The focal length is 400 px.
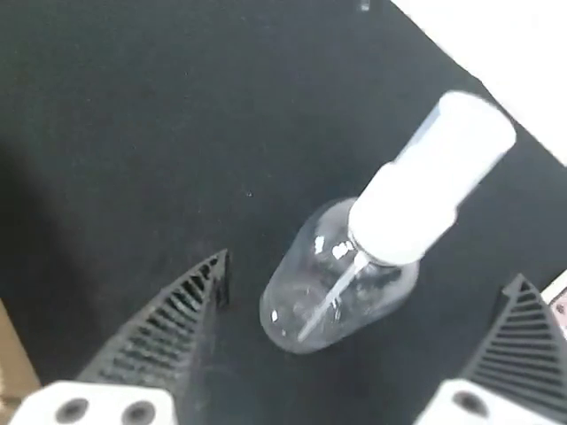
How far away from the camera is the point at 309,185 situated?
0.24 m

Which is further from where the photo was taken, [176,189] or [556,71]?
[556,71]

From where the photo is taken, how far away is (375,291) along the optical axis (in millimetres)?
118

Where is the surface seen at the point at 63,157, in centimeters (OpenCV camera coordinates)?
(-11.5, -2.7, 21.7)

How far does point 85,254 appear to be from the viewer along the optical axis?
0.20 meters

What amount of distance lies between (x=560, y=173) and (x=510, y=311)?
9.67 inches

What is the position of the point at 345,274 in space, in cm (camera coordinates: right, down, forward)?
(2.0, 2.0, 11.9)

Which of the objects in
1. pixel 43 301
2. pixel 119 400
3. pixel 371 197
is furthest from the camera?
pixel 43 301

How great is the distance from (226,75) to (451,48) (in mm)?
181

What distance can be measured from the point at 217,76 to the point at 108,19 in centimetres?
8.3

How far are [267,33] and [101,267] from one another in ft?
0.64

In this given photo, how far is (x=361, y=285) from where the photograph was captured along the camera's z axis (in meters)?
0.12

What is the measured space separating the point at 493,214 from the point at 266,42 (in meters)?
0.19

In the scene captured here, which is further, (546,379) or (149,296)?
(149,296)

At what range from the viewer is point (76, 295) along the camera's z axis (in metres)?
0.19

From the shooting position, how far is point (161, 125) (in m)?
0.24

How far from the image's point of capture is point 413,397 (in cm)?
19.6

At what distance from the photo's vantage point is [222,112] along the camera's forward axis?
9.75 inches

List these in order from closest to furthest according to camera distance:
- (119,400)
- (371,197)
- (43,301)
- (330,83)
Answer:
(119,400) < (371,197) < (43,301) < (330,83)

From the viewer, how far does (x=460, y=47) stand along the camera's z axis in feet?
1.04

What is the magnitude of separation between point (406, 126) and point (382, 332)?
13.8 cm

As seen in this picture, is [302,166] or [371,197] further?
[302,166]

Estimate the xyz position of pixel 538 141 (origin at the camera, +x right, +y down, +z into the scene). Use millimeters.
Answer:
(199, -51, 309)
